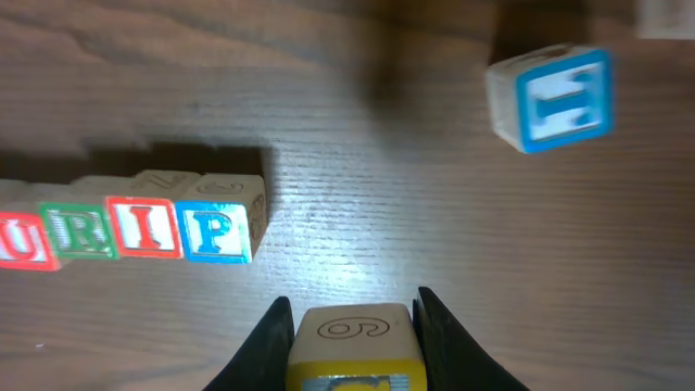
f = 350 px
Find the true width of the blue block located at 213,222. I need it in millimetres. Looks like 29 mm.
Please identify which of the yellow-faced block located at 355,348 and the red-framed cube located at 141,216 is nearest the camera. Looks like the yellow-faced block.
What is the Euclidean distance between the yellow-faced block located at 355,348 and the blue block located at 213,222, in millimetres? About 92 mm, straight-line.
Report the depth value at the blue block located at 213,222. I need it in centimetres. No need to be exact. About 15 cm.
